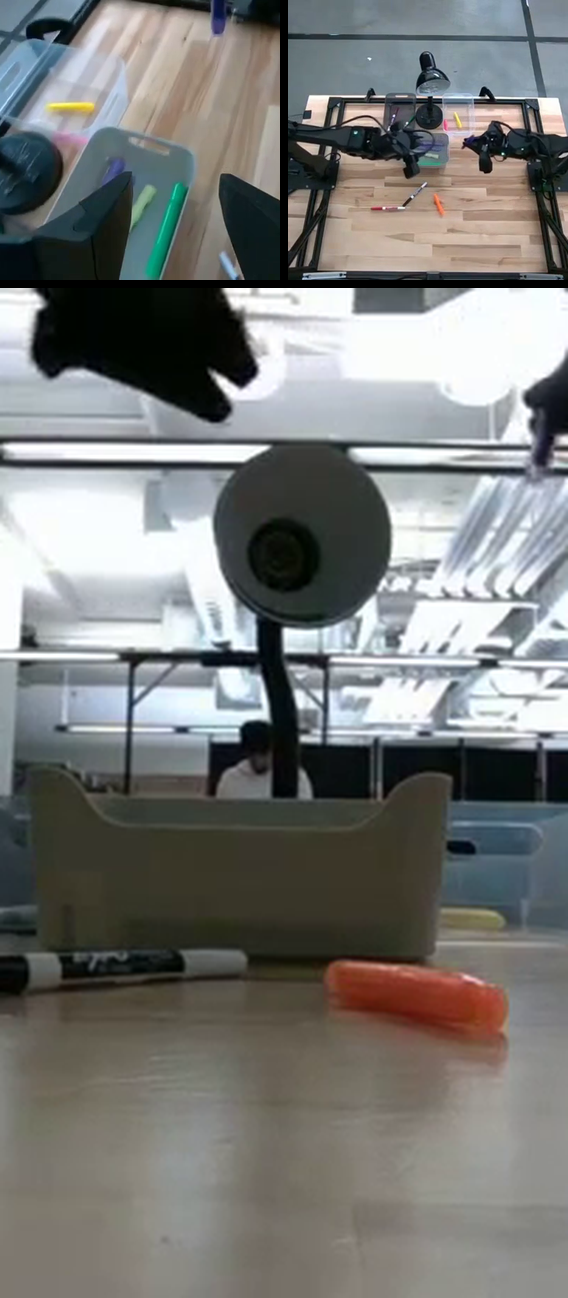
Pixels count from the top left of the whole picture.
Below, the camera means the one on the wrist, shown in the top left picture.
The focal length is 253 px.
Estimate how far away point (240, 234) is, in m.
0.09
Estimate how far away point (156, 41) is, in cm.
50.6
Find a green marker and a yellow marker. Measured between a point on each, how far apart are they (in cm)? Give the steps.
Green marker: at (168, 226), depth ≈ 31.8 cm
Yellow marker: at (71, 107), depth ≈ 43.2 cm
Gap in the image plane ≈ 23.1 cm
Depth gap = 43.2 - 31.8 = 11.4 cm
Distance = √(gap in the image plane² + depth gap²) = √(23.1² + 11.4²) = 25.8 cm
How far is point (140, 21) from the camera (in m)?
0.54
